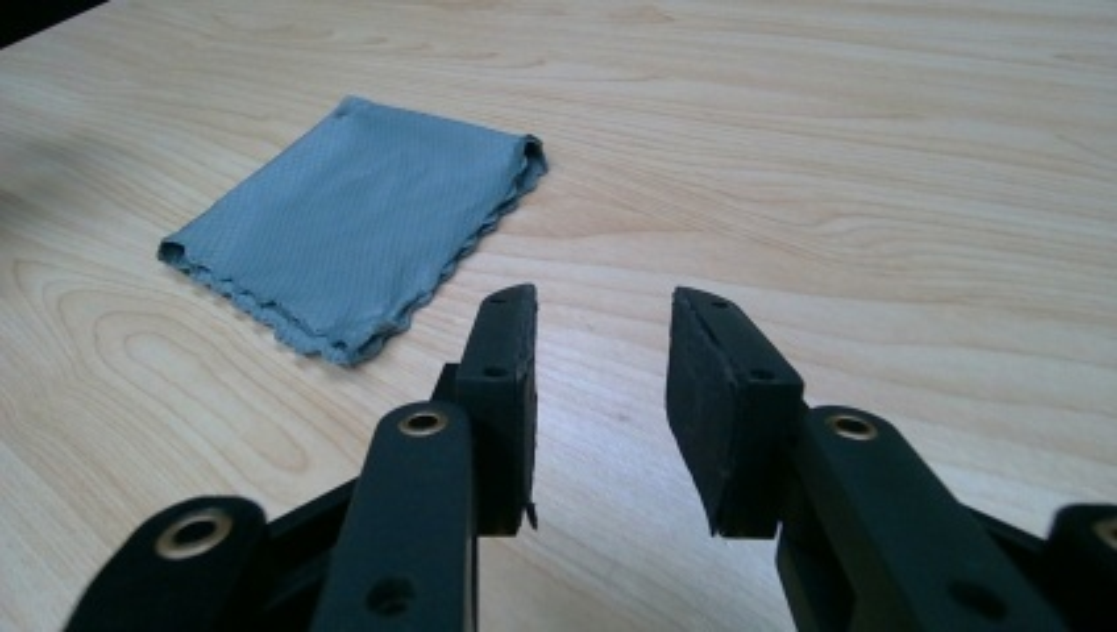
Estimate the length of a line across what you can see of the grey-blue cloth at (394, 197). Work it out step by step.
True size: about 12.4 cm
Opposite edges: (249, 312), (481, 129)
Size in pixels = sqrt((481 - 249)^2 + (312 - 129)^2) = 295 px
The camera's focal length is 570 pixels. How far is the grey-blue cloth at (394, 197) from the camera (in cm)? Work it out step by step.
Depth = focal length * true size / size in pixels = 570 * 12.4 / 295 = 24.0 cm
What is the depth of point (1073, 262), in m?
0.169
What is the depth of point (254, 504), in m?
0.063
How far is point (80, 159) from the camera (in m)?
0.309
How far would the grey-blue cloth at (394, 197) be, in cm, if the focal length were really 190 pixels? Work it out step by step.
Depth = focal length * true size / size in pixels = 190 * 12.4 / 295 = 8.0 cm
